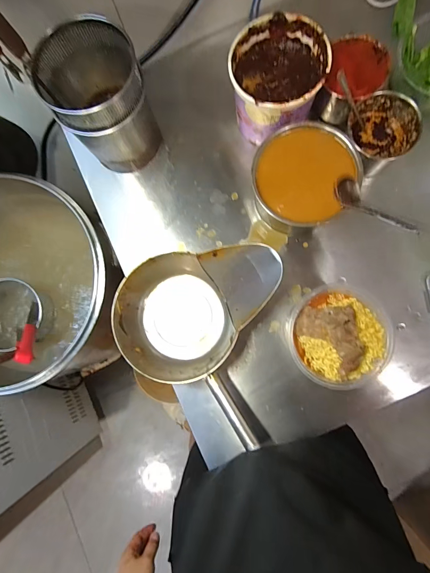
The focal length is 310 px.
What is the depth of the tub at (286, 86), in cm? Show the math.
Opposite edges: (260, 16), (260, 145)
True size ≈ 22.9 cm
Apparent size = 145 - 16 = 129 px
Distance = focal length × true size / apparent size = 310 × 22.9 / 129 = 55.0 cm
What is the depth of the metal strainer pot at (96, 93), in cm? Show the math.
Opposite edges: (79, 16), (131, 172)
True size ≈ 29.1 cm
Apparent size = √((131 - 79)² + (172 - 16)²) = 164 px
Distance = focal length × true size / apparent size = 310 × 29.1 / 164 = 55.0 cm
